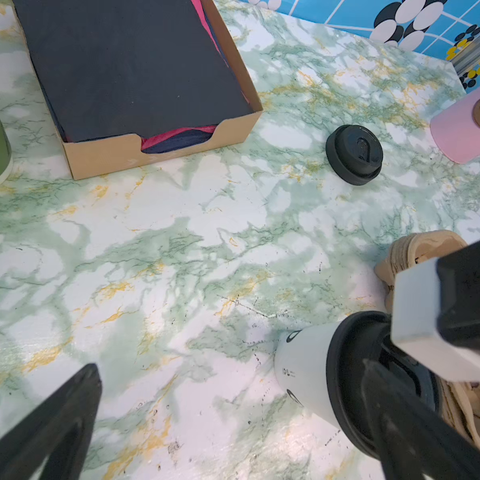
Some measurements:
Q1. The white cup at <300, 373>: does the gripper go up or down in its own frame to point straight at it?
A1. down

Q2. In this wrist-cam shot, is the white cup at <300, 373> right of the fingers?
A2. Yep.

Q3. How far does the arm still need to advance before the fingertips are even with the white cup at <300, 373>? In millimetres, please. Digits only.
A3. 90

